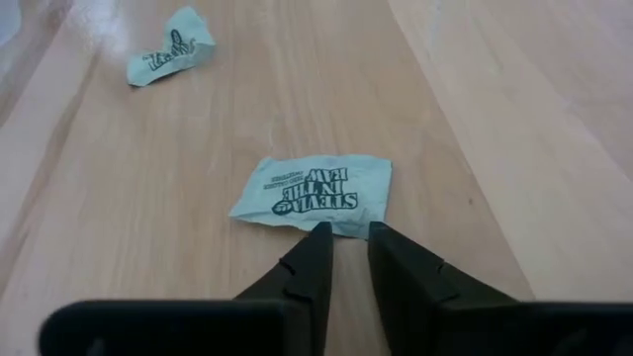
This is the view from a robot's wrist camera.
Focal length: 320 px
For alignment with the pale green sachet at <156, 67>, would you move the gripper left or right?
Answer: left
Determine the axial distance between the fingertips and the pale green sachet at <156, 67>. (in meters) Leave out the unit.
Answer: 0.051
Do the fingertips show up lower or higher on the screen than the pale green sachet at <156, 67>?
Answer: lower
